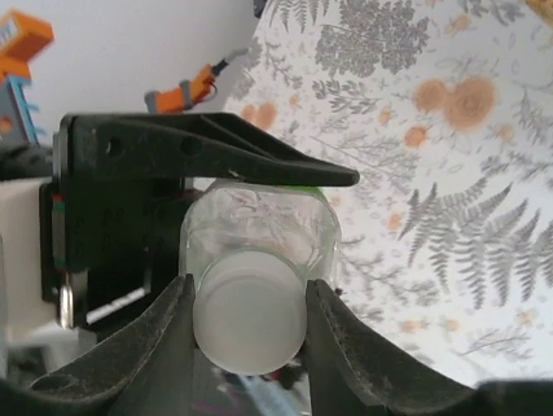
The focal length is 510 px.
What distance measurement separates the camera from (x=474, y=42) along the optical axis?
448mm

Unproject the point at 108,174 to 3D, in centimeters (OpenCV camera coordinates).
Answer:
(-6.1, -1.2, 18.2)

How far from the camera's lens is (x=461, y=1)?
0.47 meters

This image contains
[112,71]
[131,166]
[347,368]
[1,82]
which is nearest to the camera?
[347,368]

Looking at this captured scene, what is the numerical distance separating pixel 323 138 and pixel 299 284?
442mm

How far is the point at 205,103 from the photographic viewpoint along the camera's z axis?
0.80 meters

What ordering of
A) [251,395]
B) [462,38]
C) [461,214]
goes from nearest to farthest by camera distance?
[461,214] → [462,38] → [251,395]

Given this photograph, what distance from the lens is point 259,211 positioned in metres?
0.18

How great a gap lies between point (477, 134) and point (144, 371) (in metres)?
0.41

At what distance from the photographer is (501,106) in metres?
0.42

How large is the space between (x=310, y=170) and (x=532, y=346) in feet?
0.83

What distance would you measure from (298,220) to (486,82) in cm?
32.0

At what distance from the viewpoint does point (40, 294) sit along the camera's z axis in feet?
0.64

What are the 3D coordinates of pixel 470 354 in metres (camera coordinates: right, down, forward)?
(0.153, 0.116, 0.403)

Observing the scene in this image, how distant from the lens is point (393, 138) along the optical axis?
0.50 metres

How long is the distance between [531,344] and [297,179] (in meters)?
0.26

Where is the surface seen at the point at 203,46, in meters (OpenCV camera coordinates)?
(-0.108, -0.239, 0.756)

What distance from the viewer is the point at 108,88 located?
70.6cm

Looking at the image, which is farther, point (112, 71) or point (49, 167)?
point (112, 71)

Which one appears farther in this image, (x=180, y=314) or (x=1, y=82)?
(x=1, y=82)

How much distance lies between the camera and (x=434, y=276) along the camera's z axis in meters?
0.44

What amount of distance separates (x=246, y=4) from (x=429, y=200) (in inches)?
18.19
